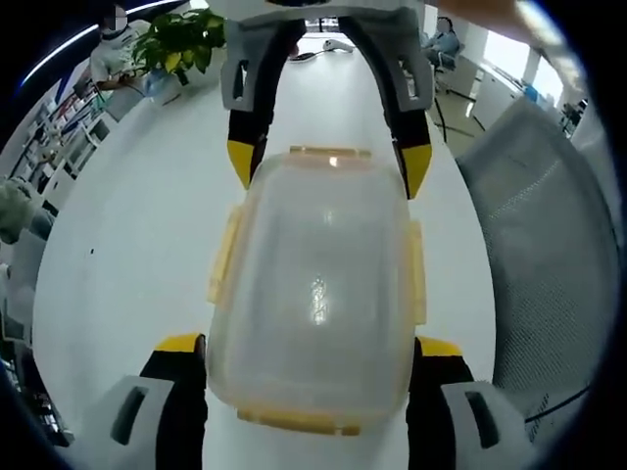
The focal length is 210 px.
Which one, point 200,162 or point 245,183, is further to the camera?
point 200,162

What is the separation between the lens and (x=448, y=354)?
7.1 cm

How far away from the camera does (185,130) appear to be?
1.031ft

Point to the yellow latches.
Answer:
(223, 257)

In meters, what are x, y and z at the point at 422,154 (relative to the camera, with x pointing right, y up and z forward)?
(0.069, 0.054, 0.106)

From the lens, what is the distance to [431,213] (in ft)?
0.644

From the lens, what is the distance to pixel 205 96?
397 mm

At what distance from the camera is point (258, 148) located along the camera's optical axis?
0.412 feet

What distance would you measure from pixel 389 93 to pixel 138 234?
31.3cm

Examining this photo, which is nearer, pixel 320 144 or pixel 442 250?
pixel 442 250

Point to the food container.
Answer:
(313,293)

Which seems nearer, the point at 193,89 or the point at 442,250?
the point at 442,250

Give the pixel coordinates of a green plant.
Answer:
[181,40]

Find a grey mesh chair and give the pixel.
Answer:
(549, 255)

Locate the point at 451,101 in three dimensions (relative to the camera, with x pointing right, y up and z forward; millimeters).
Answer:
(1915, 1928, 1839)

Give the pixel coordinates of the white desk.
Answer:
(126, 255)

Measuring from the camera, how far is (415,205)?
20.2 centimetres

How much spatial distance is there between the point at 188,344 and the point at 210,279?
0.101m

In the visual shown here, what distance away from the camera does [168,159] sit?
0.275 m

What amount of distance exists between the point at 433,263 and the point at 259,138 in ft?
0.597

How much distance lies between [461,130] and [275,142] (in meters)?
2.300

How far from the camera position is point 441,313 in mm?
151
